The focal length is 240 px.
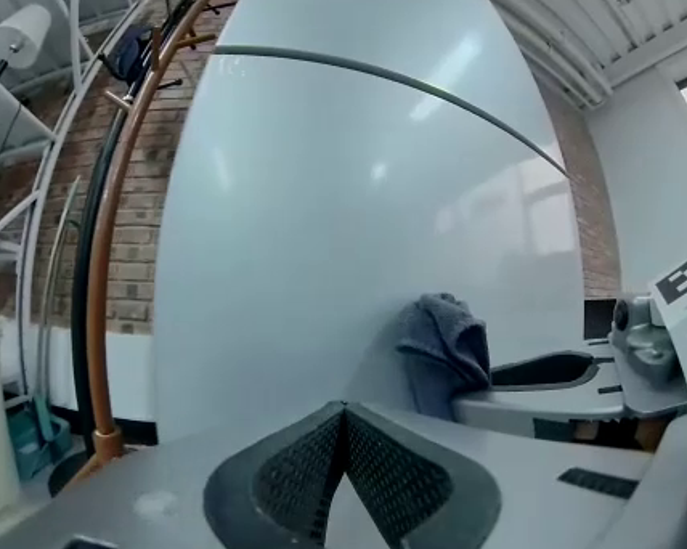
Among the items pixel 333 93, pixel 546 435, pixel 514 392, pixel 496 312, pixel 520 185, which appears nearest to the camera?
pixel 546 435

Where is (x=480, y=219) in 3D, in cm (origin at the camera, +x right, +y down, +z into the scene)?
(13.1, -5.4, 21.3)

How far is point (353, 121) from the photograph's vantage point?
181 mm

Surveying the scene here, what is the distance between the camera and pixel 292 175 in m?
0.163

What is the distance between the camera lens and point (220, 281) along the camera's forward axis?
140 mm

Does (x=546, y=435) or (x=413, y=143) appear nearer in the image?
(x=546, y=435)

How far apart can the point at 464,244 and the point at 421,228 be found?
0.158 feet

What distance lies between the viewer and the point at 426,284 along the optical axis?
0.184 meters

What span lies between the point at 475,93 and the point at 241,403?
393 mm

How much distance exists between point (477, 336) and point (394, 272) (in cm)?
7.3

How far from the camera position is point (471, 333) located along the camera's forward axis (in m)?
0.131

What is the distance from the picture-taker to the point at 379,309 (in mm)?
170

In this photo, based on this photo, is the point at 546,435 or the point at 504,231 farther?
the point at 504,231

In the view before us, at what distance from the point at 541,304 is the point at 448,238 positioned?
16.7cm

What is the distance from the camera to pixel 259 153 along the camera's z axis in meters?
0.158

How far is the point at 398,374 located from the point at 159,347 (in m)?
0.163

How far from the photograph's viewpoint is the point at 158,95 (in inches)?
27.12

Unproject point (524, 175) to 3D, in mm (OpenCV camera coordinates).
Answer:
(224, -125, 253)

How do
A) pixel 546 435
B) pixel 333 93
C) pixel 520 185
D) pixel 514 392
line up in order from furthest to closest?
pixel 520 185 → pixel 333 93 → pixel 514 392 → pixel 546 435

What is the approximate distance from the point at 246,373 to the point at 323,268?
0.274 ft

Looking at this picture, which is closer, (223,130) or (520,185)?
(223,130)

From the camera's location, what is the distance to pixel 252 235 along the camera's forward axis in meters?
0.150

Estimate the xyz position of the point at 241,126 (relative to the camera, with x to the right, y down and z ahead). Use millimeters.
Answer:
(-74, -110, 156)
